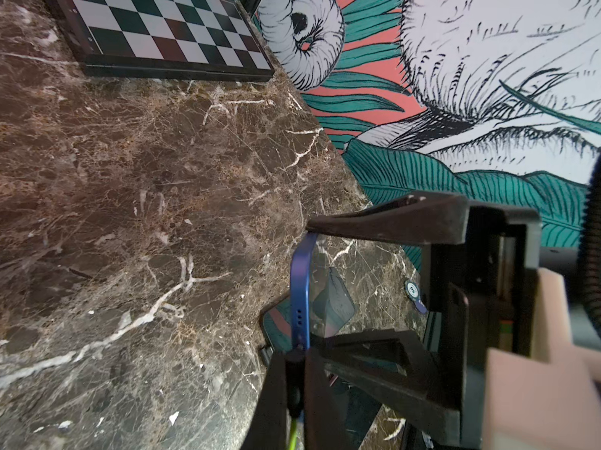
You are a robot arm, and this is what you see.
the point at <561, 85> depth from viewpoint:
0.38 m
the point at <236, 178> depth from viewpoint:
0.34 m
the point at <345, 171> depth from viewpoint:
0.53 m
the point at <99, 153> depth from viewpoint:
0.24 m
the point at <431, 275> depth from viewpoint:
0.16 m
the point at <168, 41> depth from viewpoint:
0.31 m
